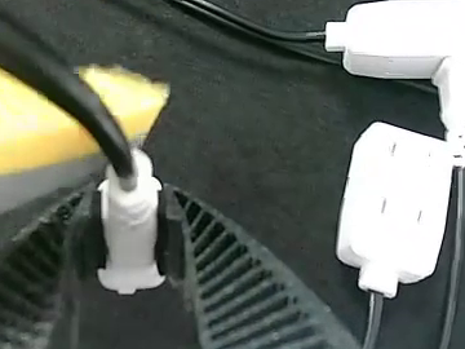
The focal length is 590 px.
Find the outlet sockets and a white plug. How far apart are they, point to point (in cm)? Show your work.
Outlet sockets: at (398, 200), depth ≈ 19.3 cm
White plug: at (127, 252), depth ≈ 12.5 cm
Difference in the image plane ≈ 8.3 cm
Depth difference = 19.3 - 12.5 = 6.8 cm
Distance = sqrt(difference in the image plane^2 + depth difference^2) = sqrt(8.3^2 + 6.8^2) = 10.7 cm
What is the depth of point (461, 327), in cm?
19.3
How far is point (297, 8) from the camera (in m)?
0.250
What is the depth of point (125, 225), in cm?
11.9
